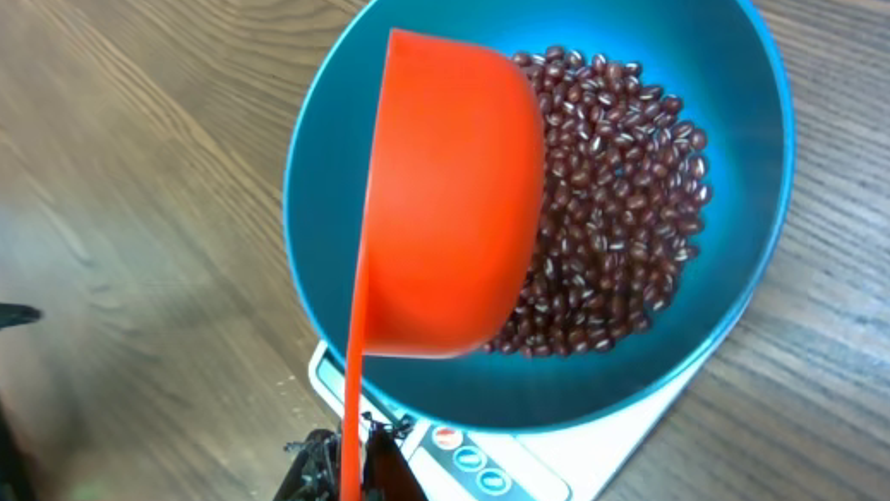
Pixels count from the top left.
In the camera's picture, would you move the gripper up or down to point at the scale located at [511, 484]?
down
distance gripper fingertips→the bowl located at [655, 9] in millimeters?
approx. 168 mm
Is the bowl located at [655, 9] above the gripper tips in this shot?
yes
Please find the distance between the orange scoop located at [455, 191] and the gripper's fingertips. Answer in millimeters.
approx. 50 mm
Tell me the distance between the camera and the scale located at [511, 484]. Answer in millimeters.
approx. 243 mm
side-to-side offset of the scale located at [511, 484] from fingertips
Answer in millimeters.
right by 64 mm
